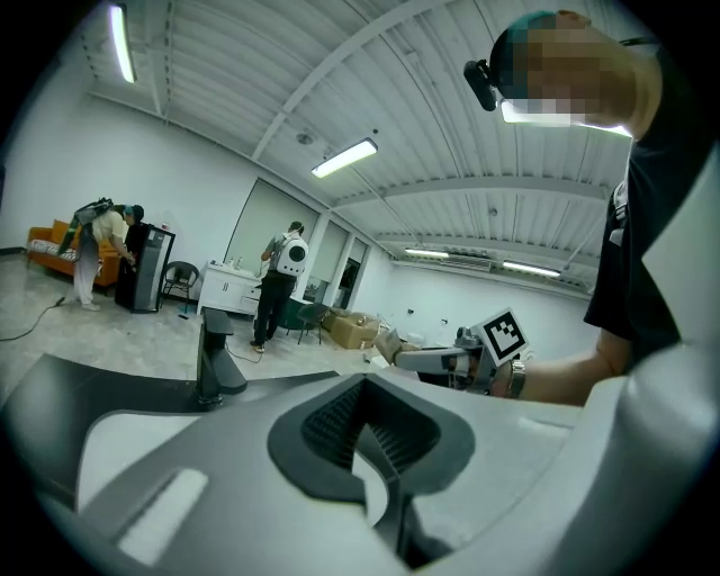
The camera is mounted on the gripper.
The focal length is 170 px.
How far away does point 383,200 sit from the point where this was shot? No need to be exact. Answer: Close to 8 ft.
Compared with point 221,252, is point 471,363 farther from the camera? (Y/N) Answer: N
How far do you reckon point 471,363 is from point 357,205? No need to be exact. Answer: Around 11 ft, point to point.
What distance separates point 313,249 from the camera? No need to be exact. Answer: Close to 12 ft.
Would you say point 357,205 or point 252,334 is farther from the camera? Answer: It would be point 357,205.
